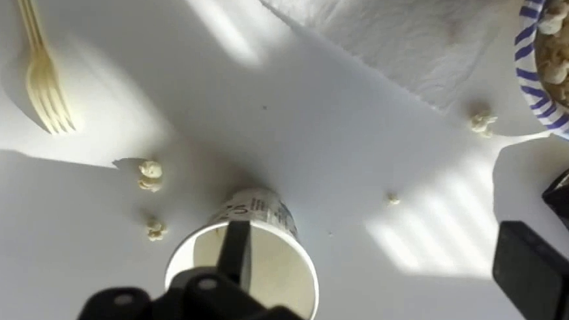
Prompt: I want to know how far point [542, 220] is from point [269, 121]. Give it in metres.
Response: 0.230 meters

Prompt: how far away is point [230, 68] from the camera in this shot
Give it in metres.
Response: 0.351 meters

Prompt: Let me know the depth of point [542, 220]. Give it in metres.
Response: 0.378 meters

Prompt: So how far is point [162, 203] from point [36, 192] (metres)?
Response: 0.099 meters

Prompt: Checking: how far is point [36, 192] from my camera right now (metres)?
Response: 0.377 meters

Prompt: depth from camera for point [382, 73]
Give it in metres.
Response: 0.350 meters

